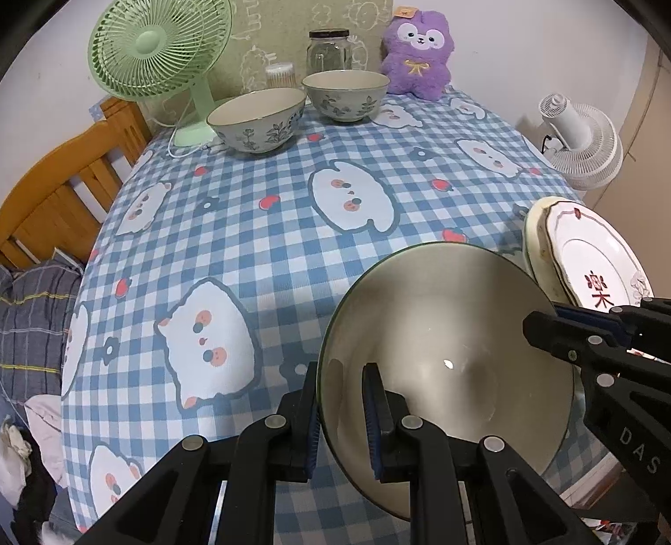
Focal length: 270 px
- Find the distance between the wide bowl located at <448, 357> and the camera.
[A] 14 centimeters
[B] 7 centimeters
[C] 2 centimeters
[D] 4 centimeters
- A
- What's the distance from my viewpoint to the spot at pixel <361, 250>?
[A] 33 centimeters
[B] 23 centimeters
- B
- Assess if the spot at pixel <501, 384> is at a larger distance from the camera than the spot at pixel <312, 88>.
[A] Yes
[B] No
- B
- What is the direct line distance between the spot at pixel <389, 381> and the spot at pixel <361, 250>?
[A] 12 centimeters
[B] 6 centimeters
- A
